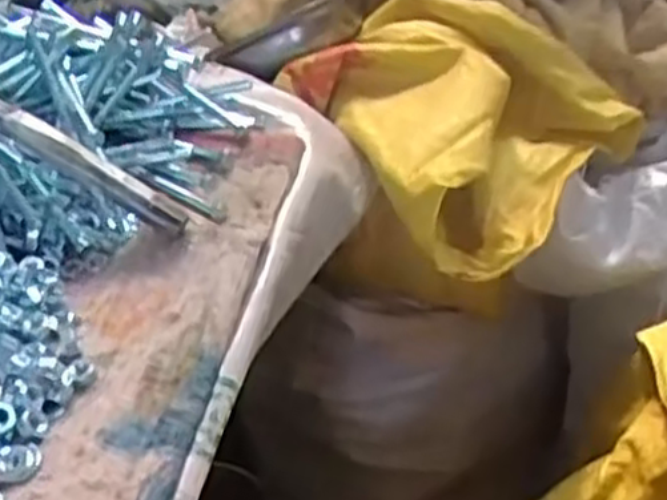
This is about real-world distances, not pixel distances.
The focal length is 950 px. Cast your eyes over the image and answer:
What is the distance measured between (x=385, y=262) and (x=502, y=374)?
187 mm

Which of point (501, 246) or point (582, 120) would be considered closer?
point (501, 246)

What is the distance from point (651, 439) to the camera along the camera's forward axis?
64.0 centimetres

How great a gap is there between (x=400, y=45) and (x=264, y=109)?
12.1cm

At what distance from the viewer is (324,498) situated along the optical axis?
866 mm

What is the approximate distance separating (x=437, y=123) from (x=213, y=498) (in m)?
0.54

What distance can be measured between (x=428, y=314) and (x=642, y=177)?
0.652 ft

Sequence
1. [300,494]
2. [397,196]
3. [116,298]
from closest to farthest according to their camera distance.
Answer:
[116,298], [397,196], [300,494]

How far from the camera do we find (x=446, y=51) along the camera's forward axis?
2.258 ft

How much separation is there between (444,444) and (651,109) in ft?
1.13

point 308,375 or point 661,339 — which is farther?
point 308,375

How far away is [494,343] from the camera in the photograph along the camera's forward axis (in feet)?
2.76

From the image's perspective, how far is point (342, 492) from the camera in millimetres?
860

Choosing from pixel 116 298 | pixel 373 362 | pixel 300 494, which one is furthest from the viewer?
pixel 300 494

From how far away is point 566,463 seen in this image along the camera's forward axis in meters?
0.93

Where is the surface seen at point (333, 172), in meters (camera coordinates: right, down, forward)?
(0.000, -0.051, 0.619)

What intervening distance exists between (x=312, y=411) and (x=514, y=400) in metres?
0.19

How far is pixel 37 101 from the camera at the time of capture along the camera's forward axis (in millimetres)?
580

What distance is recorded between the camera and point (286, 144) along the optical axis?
0.60 meters

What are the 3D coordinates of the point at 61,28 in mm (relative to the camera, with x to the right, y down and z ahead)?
(-183, -149, 625)

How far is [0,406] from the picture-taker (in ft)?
1.42

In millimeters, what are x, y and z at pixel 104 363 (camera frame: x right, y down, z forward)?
(-114, 56, 468)

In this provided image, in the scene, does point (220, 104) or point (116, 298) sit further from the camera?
point (220, 104)
